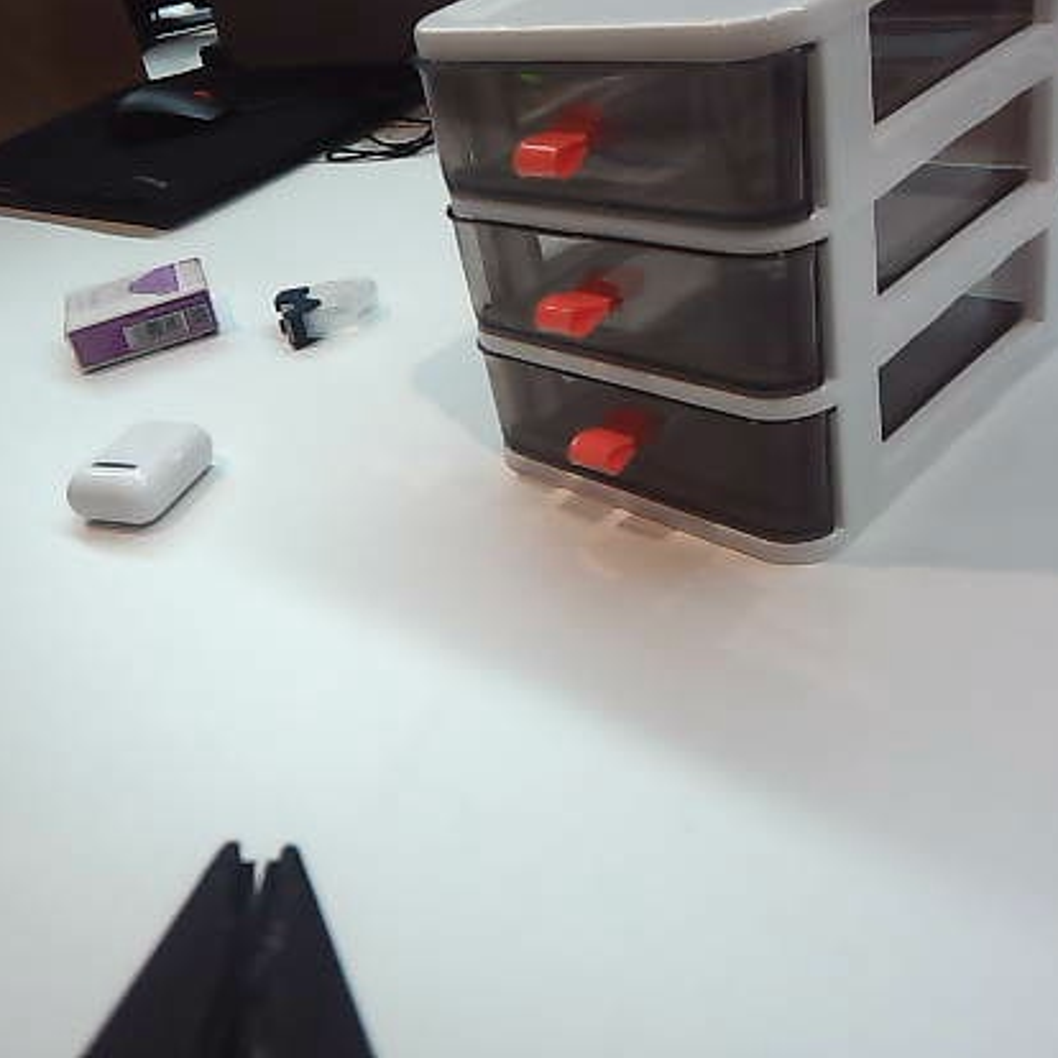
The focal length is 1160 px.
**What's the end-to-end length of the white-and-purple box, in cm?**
7.2 cm

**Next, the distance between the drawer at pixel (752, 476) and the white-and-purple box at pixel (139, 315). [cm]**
34.5 cm

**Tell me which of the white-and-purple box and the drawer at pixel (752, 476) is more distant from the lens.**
The white-and-purple box

